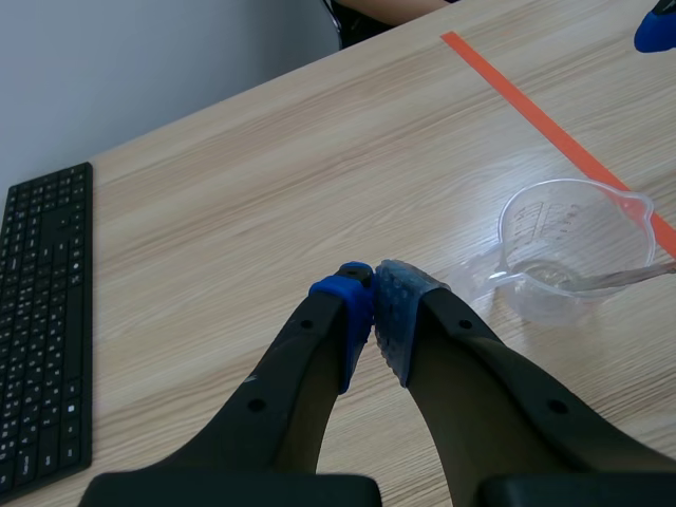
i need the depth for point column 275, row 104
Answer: Point column 275, row 104 has a depth from the camera of 0.564 metres.
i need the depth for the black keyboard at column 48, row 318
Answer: The black keyboard at column 48, row 318 has a depth from the camera of 0.433 metres.
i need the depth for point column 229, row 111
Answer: Point column 229, row 111 has a depth from the camera of 0.578 metres.
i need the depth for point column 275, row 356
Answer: Point column 275, row 356 has a depth from the camera of 0.067 metres.
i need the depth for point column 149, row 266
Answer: Point column 149, row 266 has a depth from the camera of 0.457 metres.
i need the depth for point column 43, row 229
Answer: Point column 43, row 229 has a depth from the camera of 0.508 metres.
